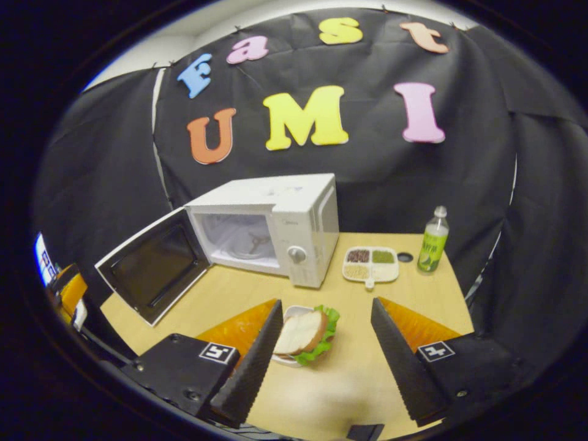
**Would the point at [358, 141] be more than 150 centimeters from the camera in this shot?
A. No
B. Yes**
A. No

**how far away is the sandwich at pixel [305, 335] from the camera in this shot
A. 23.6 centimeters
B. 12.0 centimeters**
A. 23.6 centimeters

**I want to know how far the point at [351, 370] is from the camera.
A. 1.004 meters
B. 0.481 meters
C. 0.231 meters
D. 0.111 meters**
C. 0.231 meters

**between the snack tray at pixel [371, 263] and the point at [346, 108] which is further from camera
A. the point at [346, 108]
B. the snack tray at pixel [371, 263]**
A. the point at [346, 108]

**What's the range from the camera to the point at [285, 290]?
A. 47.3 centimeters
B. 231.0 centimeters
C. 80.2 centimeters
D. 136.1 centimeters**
A. 47.3 centimeters

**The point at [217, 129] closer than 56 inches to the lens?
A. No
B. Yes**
B. Yes

